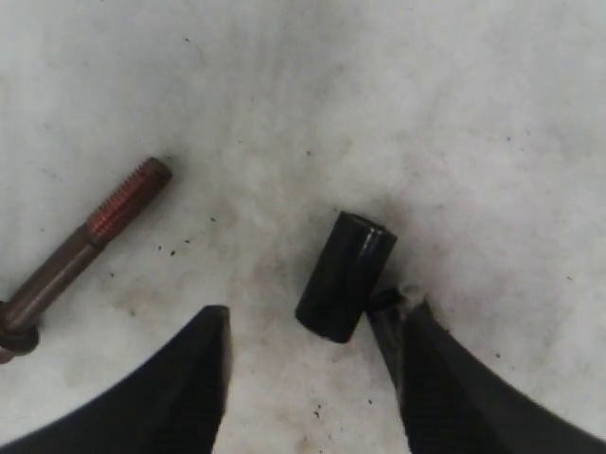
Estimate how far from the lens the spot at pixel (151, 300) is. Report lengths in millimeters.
about 146 millimetres
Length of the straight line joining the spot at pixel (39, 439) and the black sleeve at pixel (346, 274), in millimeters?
about 84 millimetres
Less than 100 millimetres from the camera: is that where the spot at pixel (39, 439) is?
yep
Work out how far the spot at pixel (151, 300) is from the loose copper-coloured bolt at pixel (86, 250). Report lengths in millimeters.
about 25 millimetres
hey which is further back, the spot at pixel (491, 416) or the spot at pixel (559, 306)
the spot at pixel (559, 306)
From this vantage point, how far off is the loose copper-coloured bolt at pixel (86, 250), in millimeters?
about 136 millimetres
